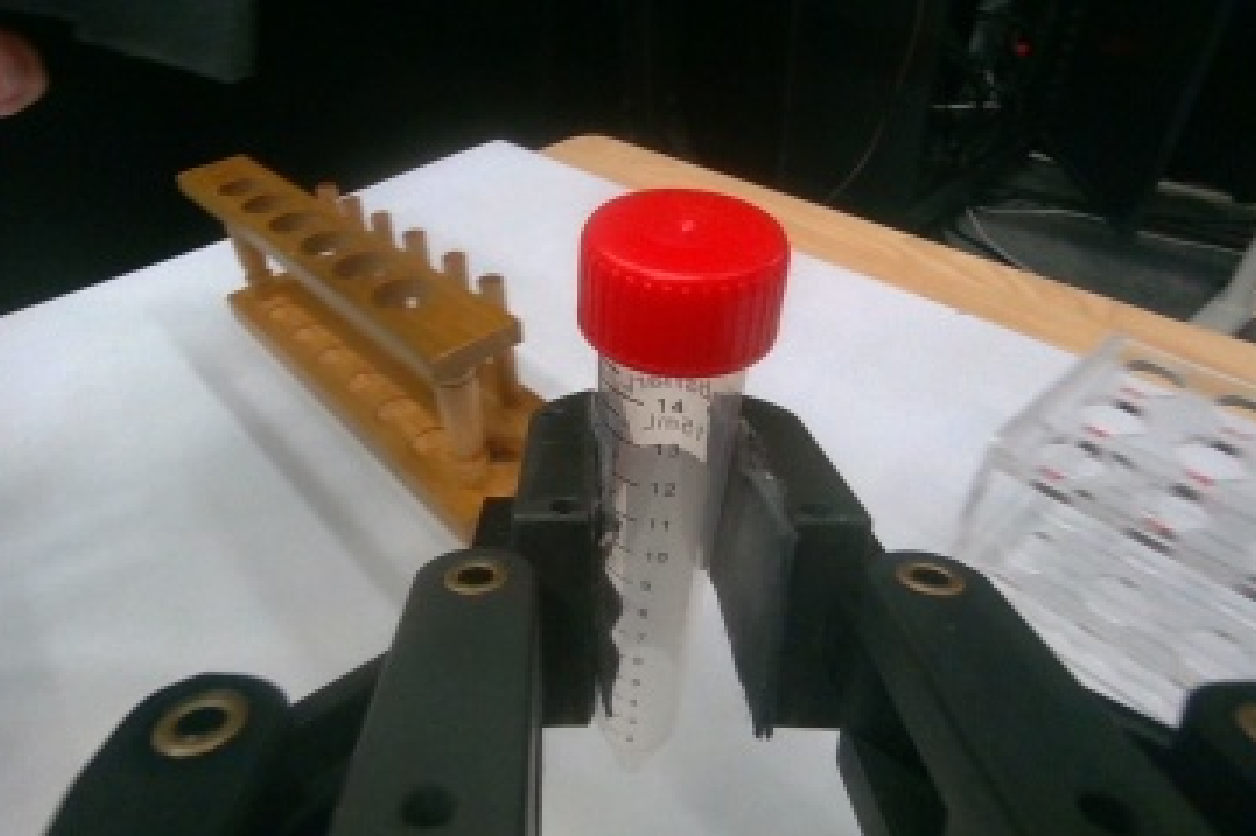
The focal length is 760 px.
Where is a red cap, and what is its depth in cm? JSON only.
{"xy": [680, 278], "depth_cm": 5.6}
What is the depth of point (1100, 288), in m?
1.521
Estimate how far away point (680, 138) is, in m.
1.614
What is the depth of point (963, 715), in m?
0.053
